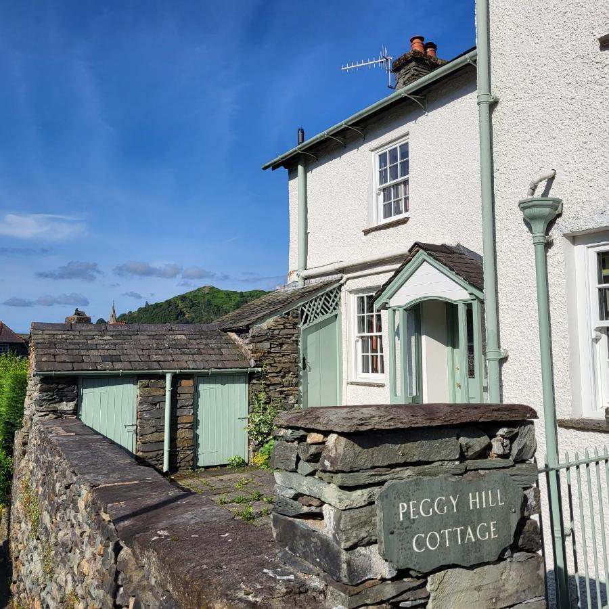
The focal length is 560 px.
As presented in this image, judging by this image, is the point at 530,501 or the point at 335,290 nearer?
the point at 530,501

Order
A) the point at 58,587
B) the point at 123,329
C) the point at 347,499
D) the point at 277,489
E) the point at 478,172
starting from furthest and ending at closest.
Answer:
the point at 123,329 → the point at 478,172 → the point at 58,587 → the point at 277,489 → the point at 347,499

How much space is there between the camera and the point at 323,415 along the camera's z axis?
231 cm

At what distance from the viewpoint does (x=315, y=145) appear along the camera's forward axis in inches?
439

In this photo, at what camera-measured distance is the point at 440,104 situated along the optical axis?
8562 mm

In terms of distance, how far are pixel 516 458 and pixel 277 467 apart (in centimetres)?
113

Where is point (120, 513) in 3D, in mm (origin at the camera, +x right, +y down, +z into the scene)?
(-1120, 1273, 3418)

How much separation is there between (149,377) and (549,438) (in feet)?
22.2

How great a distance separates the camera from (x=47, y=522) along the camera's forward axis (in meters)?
5.72

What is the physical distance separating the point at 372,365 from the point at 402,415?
812 centimetres

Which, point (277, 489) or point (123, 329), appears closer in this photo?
point (277, 489)

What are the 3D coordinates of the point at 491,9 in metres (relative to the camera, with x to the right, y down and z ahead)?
(2.16, -3.42, 6.50)

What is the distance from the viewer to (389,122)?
961 centimetres

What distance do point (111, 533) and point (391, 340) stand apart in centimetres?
575

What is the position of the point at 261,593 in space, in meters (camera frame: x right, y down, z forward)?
(-0.17, 1.13, 2.19)

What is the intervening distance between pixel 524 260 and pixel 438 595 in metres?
4.28

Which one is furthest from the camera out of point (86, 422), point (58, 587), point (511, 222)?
point (86, 422)

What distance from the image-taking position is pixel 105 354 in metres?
9.84

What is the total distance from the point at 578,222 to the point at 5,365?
15.4 meters

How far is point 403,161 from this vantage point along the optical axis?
9422mm

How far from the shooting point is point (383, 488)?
223cm

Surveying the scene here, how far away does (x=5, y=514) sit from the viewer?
1144 centimetres

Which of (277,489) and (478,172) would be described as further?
(478,172)
